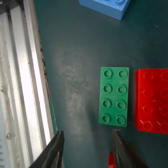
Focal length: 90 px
Q1. Does the hand's line of travel pass the red brick seen at (153,100) at a distance of 32 mm or less? Answer yes or no.
A1. no

Q2. In 3D, how far are the fingertips from the green brick seen at (114,96)? Measure in millimeters.
A2. 50 mm

Q3. How deep is the red brick seen at (153,100) relative to the fingertips, in the gripper's pointing direction? Measure in millimeters.
A3. 17 mm

